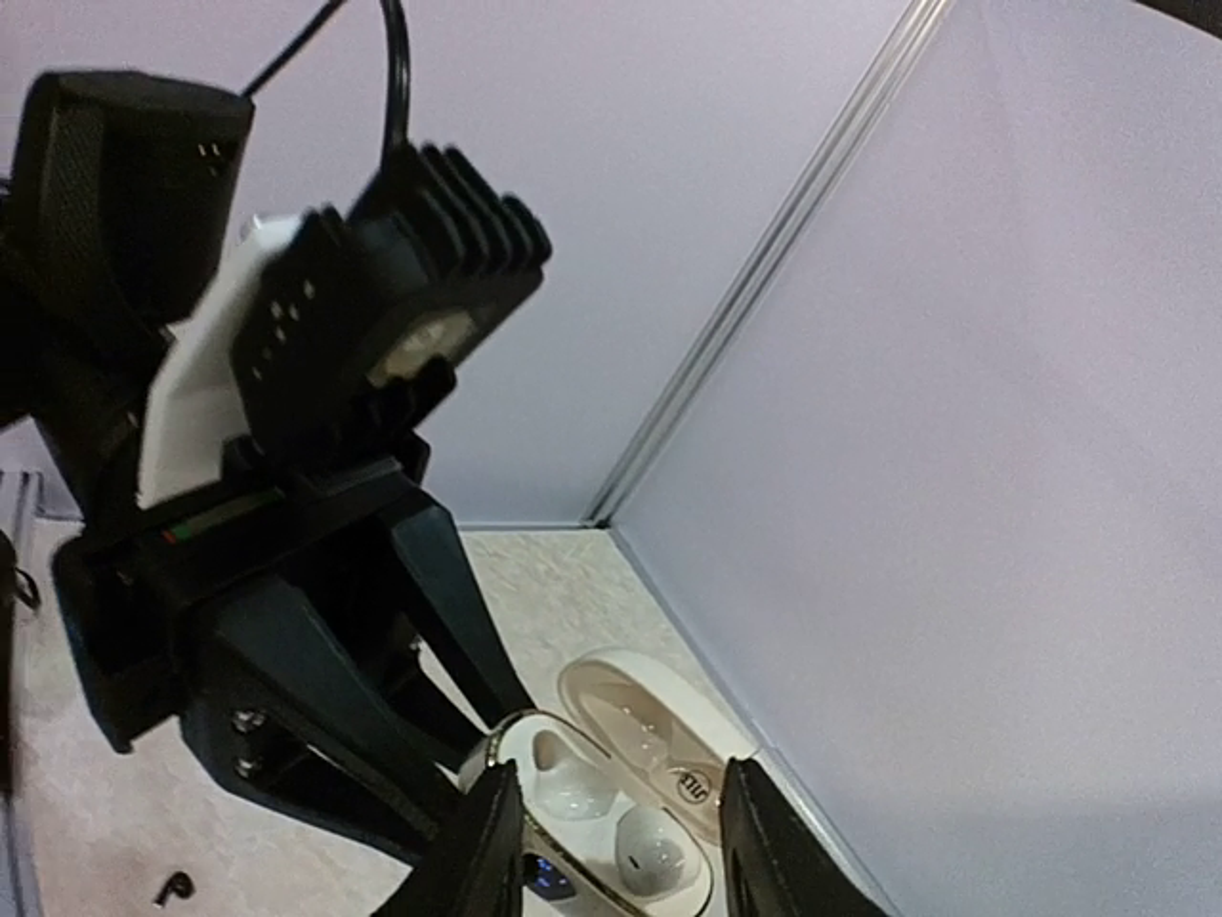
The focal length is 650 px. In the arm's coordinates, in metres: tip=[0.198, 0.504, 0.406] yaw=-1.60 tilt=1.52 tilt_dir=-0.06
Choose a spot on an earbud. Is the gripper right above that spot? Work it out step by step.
Earbud: at (659, 860)
Spot straight below the gripper: (593, 818)
Gap right in the picture ~ 0.014 m
Gap up in the picture ~ -0.005 m
Picture right, in the arm's axes = (cos(yaw), sin(yaw)) = (cos(-1.60), sin(-1.60)) = (-0.029, -1.000)
Picture up, in the arm's axes = (-sin(yaw), cos(yaw)) = (1.000, -0.029)
Move = gap right * picture right + gap up * picture up = 0.014 * (-0.029, -1.000) + (-0.005) * (1.000, -0.029) = (-0.005, -0.014) m
Goal = tip + move = (0.198, 0.504) + (-0.005, -0.014) = (0.193, 0.490) m
Distance to move = sqrt((-0.005)**2 + (-0.014)**2) = 0.015 m
Lined up (within 0.02 m)? 0.015 < 0.02, so yes
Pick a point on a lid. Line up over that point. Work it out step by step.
Lid: at (669, 736)
Spot straight below the gripper: (593, 818)
Gap right in the picture ~ 0.010 m
Gap up in the picture ~ 0.013 m
Picture right, in the arm's axes = (cos(yaw), sin(yaw)) = (cos(-1.60), sin(-1.60)) = (-0.029, -1.000)
Picture up, in the arm's axes = (-sin(yaw), cos(yaw)) = (1.000, -0.029)
Move = gap right * picture right + gap up * picture up = 0.010 * (-0.029, -1.000) + 0.013 * (1.000, -0.029) = (0.013, -0.010) m
Goal = tip + move = (0.198, 0.504) + (0.013, -0.010) = (0.211, 0.494) m
Distance to move = sqrt(0.013**2 + (-0.010)**2) = 0.016 m
Lined up to begin with (within 0.02 m)? 0.016 < 0.02, so yes
